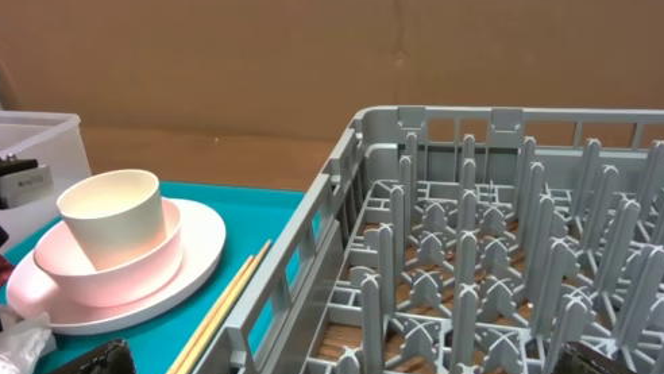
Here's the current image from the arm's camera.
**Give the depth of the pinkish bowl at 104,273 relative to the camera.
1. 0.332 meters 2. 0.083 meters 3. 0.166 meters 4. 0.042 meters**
1

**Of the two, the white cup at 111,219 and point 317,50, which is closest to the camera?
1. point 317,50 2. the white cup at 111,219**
2

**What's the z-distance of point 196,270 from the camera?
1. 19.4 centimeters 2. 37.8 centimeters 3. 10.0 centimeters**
2

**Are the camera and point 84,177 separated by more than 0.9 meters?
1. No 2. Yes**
1

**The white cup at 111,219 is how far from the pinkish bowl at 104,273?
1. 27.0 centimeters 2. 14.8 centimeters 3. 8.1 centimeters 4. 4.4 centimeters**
4

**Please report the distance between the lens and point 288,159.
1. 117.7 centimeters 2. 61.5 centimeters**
2

